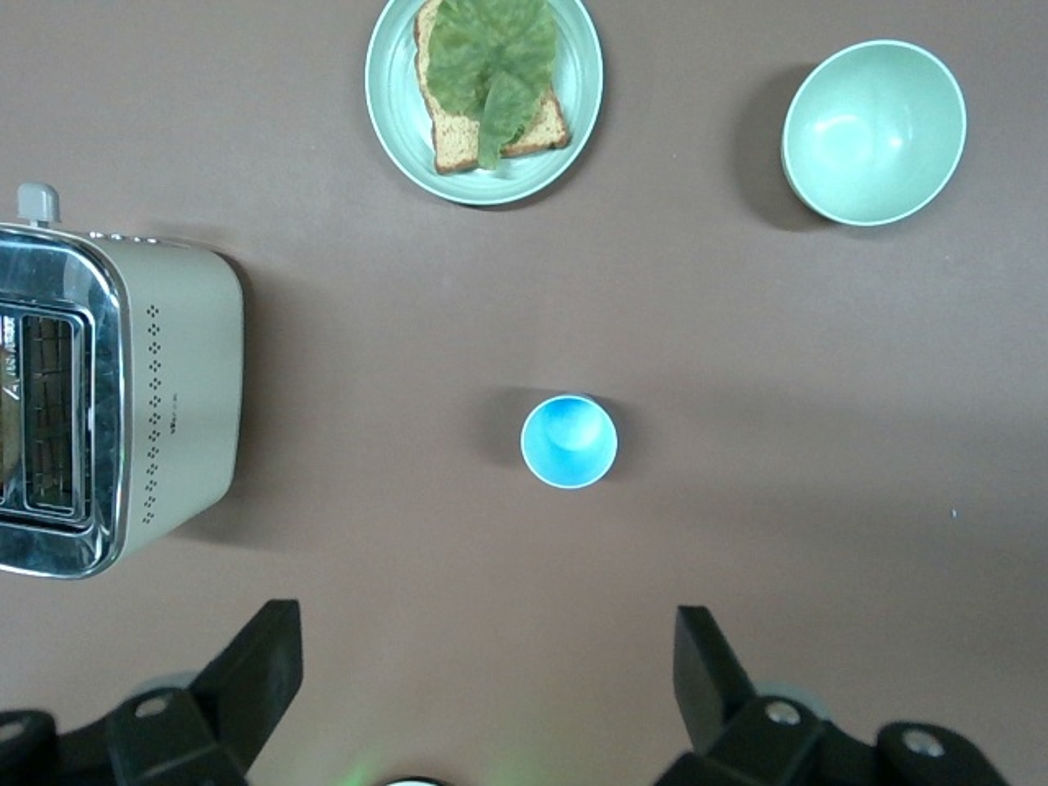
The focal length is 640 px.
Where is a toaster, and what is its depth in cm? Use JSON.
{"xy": [121, 328], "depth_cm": 43.0}
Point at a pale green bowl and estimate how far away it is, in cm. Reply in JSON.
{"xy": [875, 130], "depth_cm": 52.1}
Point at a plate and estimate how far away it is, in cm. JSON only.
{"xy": [398, 113], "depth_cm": 54.7}
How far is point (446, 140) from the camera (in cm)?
53.7
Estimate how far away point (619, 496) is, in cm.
60.6
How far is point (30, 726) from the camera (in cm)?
9.9
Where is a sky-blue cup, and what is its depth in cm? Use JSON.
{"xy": [569, 441], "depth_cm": 59.3}
